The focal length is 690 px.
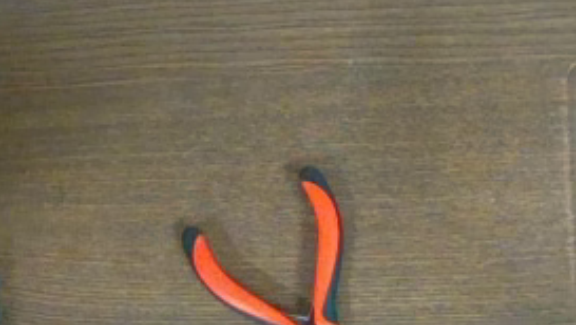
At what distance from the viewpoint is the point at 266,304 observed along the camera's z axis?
12.75 inches

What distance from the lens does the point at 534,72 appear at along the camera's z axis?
35.4 cm

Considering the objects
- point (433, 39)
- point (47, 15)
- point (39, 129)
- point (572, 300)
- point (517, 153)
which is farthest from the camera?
point (47, 15)

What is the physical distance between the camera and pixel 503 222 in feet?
1.082

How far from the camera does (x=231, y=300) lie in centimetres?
32.7

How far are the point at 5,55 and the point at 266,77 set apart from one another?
168 mm

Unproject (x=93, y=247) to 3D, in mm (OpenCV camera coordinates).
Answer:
(-103, 45, 363)

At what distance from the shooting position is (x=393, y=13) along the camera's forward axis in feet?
1.252

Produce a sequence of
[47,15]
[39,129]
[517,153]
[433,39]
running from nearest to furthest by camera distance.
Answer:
[517,153]
[433,39]
[39,129]
[47,15]

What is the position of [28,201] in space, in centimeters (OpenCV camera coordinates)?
(-14.5, 2.2, 38.0)

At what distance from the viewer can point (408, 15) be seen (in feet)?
1.245

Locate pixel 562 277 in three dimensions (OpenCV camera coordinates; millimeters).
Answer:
(126, 53, 316)

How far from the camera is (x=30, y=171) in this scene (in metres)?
0.387

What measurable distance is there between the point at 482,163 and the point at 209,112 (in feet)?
0.483

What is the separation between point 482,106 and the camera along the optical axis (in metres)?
0.353

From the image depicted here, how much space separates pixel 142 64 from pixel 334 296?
6.93 inches

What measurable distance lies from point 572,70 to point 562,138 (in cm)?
3.9

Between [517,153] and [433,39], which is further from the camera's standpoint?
[433,39]

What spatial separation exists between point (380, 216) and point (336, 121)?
0.188 feet

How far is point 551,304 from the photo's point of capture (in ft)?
1.026

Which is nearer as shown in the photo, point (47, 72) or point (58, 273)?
point (58, 273)

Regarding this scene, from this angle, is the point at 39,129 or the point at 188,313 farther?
the point at 39,129

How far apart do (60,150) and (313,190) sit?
151 mm
